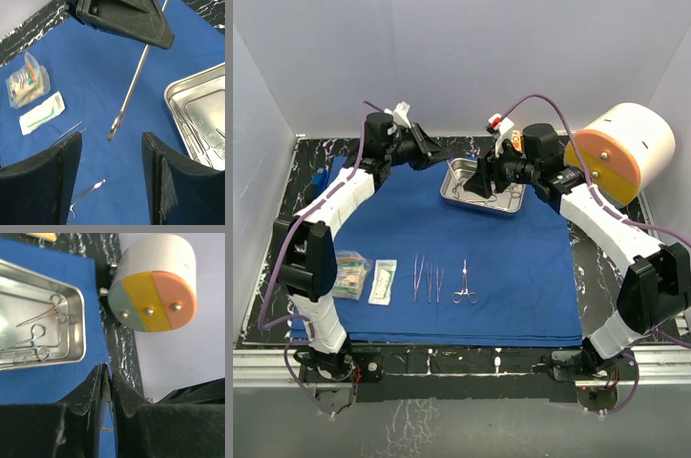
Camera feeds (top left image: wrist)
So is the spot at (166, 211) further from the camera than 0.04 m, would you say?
yep

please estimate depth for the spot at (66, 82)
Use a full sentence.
From the lens, the spot at (66, 82) is about 0.476 m away.

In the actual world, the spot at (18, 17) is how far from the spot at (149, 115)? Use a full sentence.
Measured point to point, the spot at (18, 17) and the spot at (149, 115) are 0.552 m apart.

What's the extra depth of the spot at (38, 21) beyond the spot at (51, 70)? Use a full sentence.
Subtracting the depth of the spot at (51, 70) from that of the spot at (38, 21) gives 0.090 m.

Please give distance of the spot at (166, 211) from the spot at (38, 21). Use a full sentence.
The spot at (38, 21) lies at a distance from the spot at (166, 211) of about 0.663 m.

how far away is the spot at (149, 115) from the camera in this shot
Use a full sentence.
From where the picture was taken, the spot at (149, 115) is about 0.386 m away.

